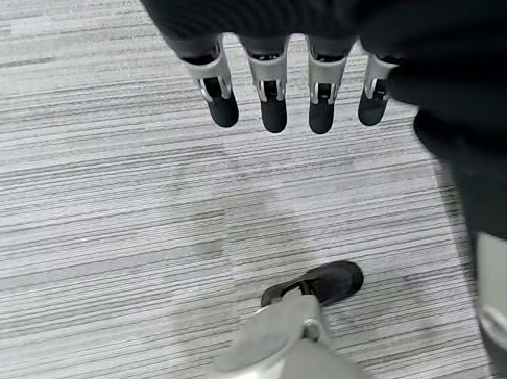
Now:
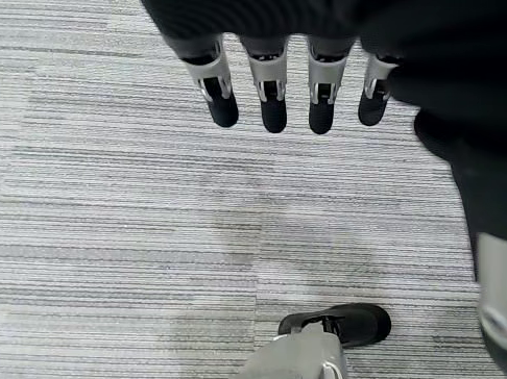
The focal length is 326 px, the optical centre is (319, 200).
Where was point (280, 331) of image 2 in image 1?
[262, 305]
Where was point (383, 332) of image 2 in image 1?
[357, 283]
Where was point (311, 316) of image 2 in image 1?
[288, 284]
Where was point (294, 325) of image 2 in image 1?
[274, 296]
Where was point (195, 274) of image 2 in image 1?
[168, 271]
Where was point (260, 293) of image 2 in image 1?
[236, 274]
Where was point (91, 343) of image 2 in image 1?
[78, 360]
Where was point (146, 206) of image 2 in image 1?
[100, 216]
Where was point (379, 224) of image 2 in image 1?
[336, 186]
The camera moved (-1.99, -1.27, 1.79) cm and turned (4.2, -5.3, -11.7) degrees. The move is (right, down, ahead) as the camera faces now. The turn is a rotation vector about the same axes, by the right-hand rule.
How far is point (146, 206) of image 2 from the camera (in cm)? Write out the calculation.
In image 1: (100, 216)
Lens distortion: small
Without the rotation = (100, 216) rotated by (-4.2, 5.3, 11.7) degrees = (140, 199)
Disparity in y = 199 - 206 = -7 px, too small to triangulate
Depth by eye: about 60.1 cm
